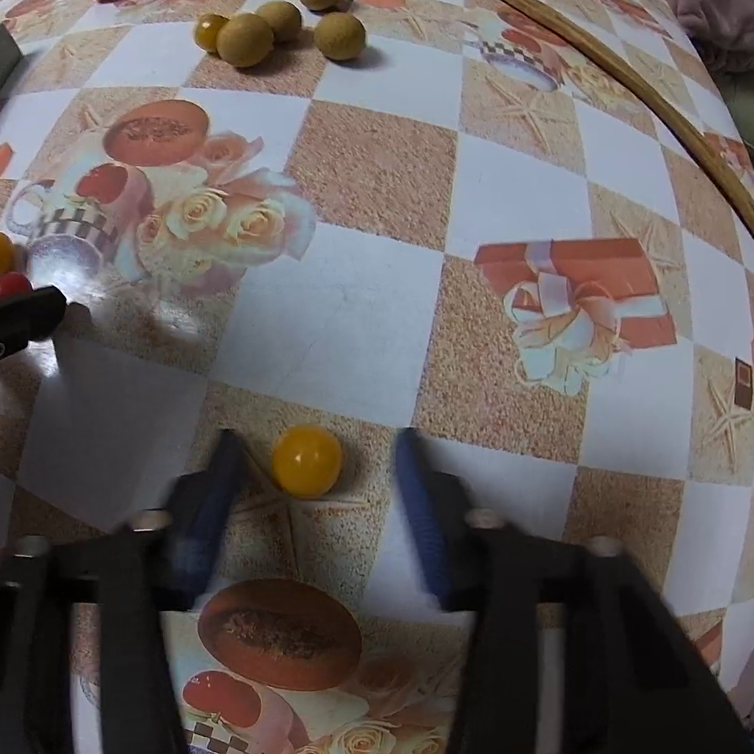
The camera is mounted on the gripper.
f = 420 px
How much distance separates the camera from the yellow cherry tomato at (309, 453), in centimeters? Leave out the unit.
10.9
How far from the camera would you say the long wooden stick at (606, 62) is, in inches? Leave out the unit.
6.7
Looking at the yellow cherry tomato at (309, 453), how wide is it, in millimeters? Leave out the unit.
19
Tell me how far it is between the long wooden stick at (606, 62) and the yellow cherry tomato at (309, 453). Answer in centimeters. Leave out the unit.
28.3
